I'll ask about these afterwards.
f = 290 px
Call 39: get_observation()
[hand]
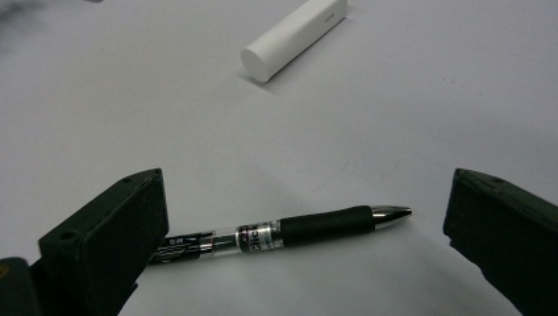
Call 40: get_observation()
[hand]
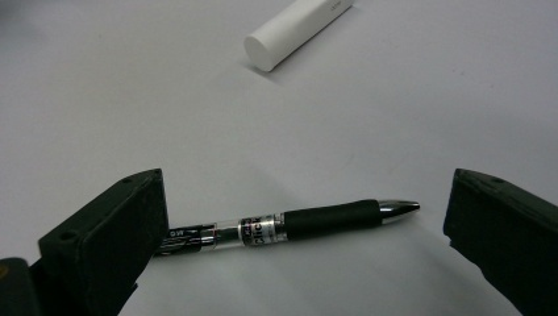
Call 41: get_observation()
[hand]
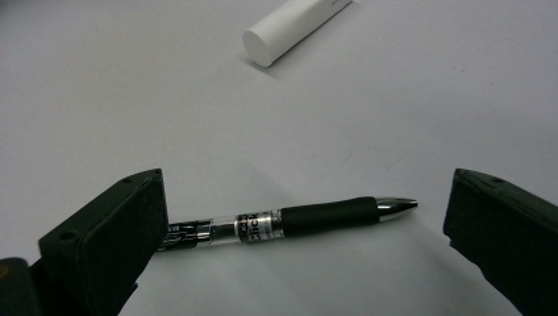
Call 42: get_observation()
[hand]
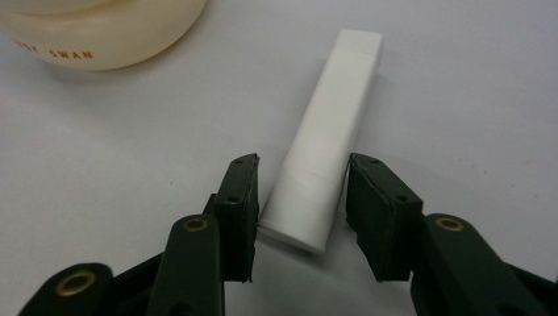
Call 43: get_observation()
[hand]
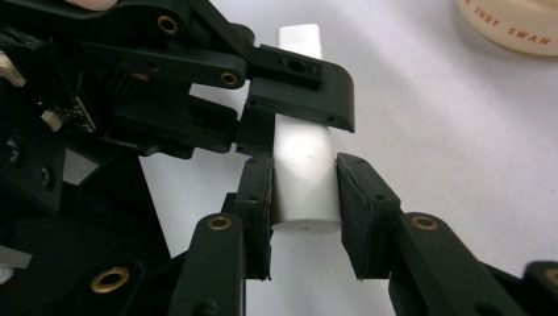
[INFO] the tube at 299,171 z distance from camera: 8 cm.
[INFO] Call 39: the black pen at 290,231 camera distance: 12 cm.
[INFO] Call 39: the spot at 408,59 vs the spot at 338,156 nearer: The spot at 338,156.
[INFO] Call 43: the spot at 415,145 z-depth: 16 cm.
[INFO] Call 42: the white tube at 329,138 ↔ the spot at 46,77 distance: 14 cm.
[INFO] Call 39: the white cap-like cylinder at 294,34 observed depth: 18 cm.
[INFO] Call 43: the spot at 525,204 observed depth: 14 cm.
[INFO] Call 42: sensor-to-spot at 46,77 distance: 14 cm.
